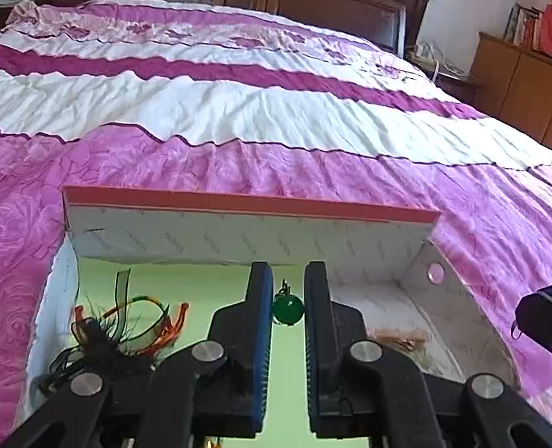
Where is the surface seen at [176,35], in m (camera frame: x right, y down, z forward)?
(-0.308, -0.562, 1.060)

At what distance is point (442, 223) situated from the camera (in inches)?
16.98

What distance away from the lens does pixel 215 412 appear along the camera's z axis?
0.07m

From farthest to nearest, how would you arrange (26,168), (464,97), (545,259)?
1. (464,97)
2. (545,259)
3. (26,168)

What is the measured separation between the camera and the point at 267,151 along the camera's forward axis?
0.49 m

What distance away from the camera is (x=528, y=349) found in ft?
0.88

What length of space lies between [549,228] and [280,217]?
45.1 centimetres

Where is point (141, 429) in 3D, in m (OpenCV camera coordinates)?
(-0.023, 0.036, 0.057)

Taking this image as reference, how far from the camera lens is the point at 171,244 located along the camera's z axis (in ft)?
0.86

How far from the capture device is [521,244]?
0.42 m

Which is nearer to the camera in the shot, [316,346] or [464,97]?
[316,346]

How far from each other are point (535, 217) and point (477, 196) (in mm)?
103

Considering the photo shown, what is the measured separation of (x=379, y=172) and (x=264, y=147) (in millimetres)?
158

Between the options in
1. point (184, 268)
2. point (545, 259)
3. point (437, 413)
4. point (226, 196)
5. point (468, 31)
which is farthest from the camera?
point (468, 31)

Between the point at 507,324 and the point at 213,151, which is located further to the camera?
the point at 213,151

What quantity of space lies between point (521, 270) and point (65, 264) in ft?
1.46

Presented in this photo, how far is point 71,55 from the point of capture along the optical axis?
0.74 meters

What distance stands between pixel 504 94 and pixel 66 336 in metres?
2.26

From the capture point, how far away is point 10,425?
0.16 meters

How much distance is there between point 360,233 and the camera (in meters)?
0.28

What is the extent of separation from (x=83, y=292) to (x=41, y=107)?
0.37 meters

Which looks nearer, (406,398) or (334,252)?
(406,398)

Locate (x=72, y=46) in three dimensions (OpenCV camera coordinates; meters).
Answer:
(-0.519, -0.434, 0.817)
